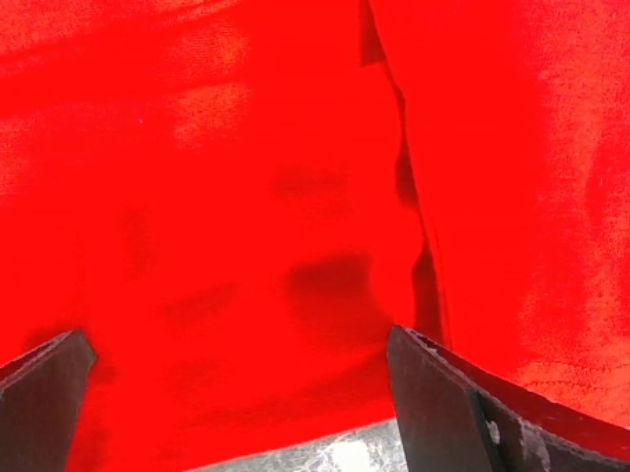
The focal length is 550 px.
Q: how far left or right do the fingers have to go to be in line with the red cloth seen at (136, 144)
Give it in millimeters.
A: left 25 mm
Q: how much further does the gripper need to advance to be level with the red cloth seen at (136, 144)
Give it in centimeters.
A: 3.4 cm
